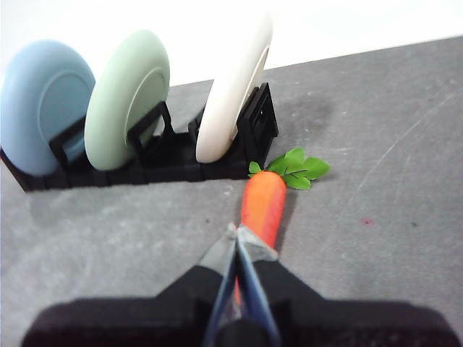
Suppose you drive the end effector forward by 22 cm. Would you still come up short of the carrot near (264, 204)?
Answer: No
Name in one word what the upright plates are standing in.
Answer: Rack
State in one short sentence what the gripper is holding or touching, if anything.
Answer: The gripper's fingertips are over the orange carrot, but it isn't clear whether they are touching it.
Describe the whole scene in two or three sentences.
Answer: A black rack holding a blue, a green and a cream plate upright stands on a grey surface. An orange carrot with green leaves lies in front of the rack, and the gripper's blurred fingers reach over it from the bottom of the photo.
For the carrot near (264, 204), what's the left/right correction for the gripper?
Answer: Right 2.5 cm
